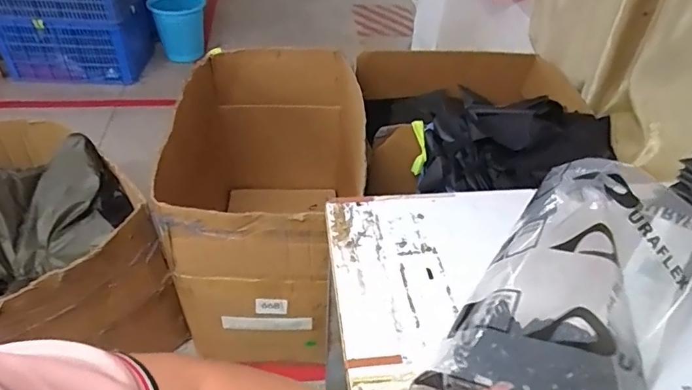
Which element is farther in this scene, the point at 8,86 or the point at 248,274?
the point at 8,86

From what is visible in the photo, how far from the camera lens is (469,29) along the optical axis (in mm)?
1991

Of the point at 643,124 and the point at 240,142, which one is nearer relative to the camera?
the point at 643,124

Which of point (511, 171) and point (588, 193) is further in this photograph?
point (511, 171)

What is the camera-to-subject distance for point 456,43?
2040 millimetres

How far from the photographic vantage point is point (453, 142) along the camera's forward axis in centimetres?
102.7

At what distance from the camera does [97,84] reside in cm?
220.4

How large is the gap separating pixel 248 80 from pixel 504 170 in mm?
846

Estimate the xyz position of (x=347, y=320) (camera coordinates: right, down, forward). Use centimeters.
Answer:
(0.2, 14.9, 56.9)

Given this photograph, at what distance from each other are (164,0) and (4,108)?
0.837m

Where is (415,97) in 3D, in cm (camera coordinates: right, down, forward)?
(22.2, -30.9, 152.5)

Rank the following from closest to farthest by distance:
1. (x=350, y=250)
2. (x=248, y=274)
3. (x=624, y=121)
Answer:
(x=350, y=250)
(x=248, y=274)
(x=624, y=121)

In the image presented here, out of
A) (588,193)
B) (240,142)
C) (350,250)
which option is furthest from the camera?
(240,142)

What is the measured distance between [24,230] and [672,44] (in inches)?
56.69

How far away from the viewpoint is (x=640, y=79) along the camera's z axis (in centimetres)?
110.5

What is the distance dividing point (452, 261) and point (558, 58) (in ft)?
3.742

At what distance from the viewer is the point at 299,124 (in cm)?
159.8

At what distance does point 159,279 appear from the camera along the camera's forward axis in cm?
111.1

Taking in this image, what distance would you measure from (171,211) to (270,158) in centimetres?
80.2

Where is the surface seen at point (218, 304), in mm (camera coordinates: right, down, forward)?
(-287, 247, 1081)

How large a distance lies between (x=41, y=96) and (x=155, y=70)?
1.604 feet

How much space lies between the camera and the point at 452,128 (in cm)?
104.3

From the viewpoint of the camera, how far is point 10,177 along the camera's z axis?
108.2cm
